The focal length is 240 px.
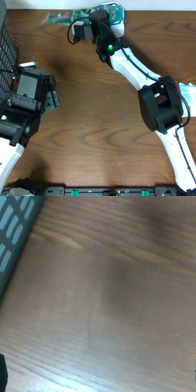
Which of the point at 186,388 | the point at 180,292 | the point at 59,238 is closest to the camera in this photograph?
the point at 186,388

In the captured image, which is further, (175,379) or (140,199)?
(140,199)

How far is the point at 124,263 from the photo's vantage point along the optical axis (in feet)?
1.068

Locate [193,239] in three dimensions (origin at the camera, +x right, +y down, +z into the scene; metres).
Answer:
(0.134, -0.076, 0.327)

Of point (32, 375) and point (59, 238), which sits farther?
point (59, 238)

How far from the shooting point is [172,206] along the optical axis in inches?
13.31

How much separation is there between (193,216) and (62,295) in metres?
0.220

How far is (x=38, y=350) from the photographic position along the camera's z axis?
0.310 metres

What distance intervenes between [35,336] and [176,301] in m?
0.193

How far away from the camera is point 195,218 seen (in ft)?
1.092

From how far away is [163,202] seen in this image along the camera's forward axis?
340 mm

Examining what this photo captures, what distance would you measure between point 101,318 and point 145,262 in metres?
0.098

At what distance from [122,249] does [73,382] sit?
0.617 ft

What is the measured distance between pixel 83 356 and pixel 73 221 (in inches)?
7.45

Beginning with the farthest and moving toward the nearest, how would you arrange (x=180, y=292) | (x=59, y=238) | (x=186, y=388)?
1. (x=59, y=238)
2. (x=180, y=292)
3. (x=186, y=388)

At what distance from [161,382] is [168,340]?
53 mm

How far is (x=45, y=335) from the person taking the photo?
313 millimetres

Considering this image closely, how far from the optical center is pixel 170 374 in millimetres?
296

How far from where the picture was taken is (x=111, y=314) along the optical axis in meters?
0.313

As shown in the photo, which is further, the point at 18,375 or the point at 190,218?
the point at 190,218

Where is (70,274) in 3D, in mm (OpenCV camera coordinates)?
(-39, -27, 327)

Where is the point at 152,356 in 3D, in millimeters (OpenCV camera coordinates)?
(69, 79, 301)

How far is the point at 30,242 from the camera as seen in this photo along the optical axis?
33.9 centimetres
